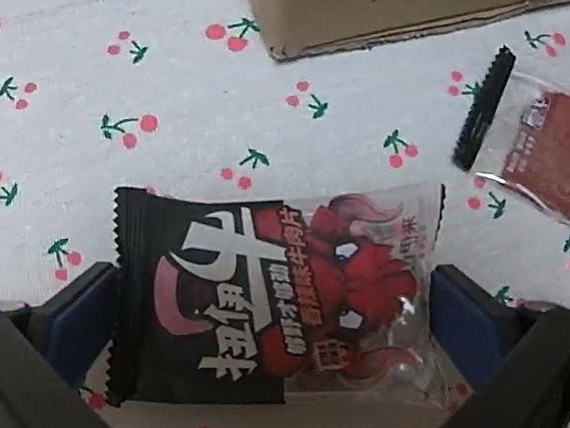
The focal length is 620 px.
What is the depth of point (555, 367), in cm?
7.6
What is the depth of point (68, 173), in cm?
17.4
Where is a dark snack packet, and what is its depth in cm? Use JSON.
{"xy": [243, 302], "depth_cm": 14.1}
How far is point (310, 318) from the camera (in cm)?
13.9
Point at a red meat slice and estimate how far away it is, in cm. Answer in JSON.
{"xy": [566, 159], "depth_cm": 18.8}
